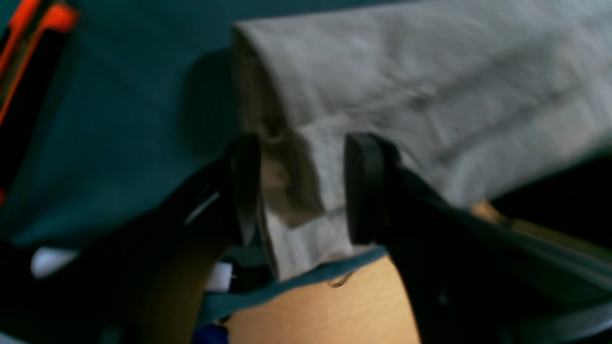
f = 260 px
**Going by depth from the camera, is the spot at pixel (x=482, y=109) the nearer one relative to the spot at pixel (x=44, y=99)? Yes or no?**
no

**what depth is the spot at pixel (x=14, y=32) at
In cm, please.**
12.1

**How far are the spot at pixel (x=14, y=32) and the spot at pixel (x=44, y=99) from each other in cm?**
3.2

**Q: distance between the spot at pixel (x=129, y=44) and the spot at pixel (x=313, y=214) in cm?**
14.0

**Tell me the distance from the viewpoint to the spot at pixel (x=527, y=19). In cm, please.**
18.5

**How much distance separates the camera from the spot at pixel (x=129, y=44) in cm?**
14.0

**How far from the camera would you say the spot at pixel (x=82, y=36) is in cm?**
13.5

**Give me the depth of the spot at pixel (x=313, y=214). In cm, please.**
15.9

